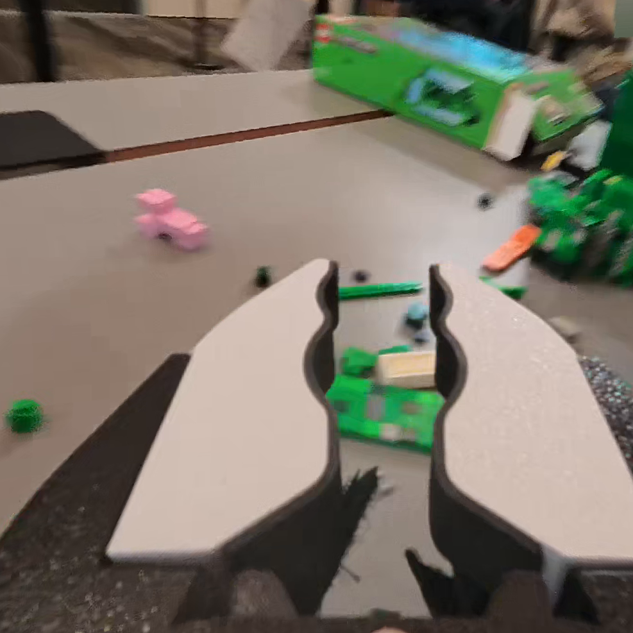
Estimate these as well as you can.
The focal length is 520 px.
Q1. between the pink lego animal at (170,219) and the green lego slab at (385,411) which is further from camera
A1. pink lego animal

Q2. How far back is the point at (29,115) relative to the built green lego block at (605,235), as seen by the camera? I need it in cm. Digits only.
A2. 10.6

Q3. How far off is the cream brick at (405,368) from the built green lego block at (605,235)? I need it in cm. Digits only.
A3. 21.0

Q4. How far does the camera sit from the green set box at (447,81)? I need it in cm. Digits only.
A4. 55.0

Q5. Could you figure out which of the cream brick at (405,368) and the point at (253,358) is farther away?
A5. cream brick at (405,368)

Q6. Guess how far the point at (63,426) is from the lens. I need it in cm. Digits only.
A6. 22.3

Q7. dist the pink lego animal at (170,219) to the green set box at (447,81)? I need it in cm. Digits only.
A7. 37.9

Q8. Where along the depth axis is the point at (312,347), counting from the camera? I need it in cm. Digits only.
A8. 9.8

